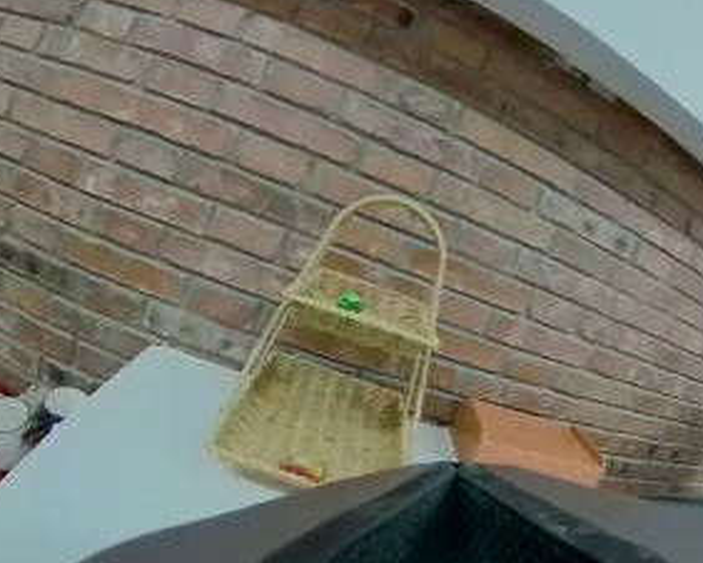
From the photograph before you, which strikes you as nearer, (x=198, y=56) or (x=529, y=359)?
(x=198, y=56)

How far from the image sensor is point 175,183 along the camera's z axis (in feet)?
1.867

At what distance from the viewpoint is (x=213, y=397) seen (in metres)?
0.534

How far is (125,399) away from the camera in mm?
452

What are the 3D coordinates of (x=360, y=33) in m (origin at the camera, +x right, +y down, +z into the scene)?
(-0.002, -0.383, 0.527)

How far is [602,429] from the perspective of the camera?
2.208 ft

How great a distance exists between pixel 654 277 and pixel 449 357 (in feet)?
1.540

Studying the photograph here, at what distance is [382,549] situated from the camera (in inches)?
2.82

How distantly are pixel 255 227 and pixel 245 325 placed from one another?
15.4 cm

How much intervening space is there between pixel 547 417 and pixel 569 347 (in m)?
0.156

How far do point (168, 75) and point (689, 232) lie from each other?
1022 mm

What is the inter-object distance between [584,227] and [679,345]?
411mm

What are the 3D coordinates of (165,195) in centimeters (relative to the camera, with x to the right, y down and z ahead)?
(-28.9, -13.0, 57.3)

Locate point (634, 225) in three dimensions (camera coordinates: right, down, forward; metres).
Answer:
(0.539, -0.114, 0.587)

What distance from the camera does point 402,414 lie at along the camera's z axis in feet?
1.762

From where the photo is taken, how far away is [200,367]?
597 mm

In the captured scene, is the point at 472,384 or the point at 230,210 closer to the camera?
the point at 230,210

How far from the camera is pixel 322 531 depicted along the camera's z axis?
0.225ft

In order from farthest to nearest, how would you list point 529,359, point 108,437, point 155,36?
point 529,359
point 155,36
point 108,437

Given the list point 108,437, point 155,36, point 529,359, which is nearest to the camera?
point 108,437

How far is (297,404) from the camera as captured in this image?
1.767 feet

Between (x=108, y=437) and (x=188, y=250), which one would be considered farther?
(x=188, y=250)

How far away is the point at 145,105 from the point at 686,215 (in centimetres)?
102.7
